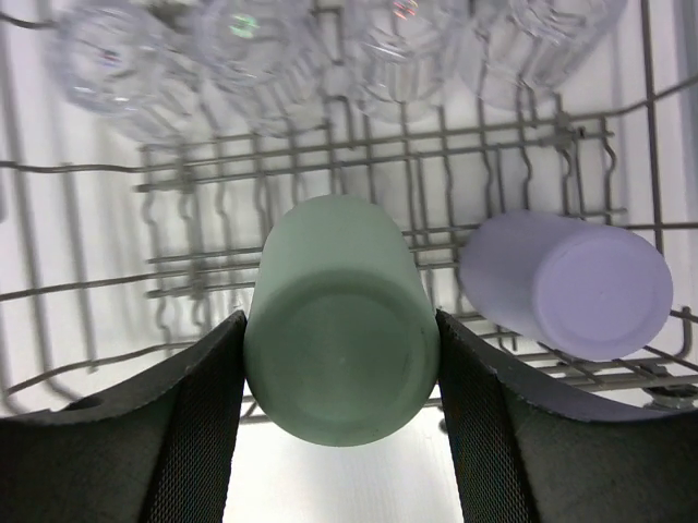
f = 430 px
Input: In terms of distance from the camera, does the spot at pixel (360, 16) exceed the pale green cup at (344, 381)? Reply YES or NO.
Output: YES
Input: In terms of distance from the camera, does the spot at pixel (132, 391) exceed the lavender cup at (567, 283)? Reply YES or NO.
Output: NO
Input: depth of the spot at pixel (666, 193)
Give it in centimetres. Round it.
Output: 32 centimetres
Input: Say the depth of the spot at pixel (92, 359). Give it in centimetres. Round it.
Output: 35 centimetres
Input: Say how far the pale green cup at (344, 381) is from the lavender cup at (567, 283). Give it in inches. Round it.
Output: 5 inches
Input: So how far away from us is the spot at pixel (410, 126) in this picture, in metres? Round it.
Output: 0.32 metres
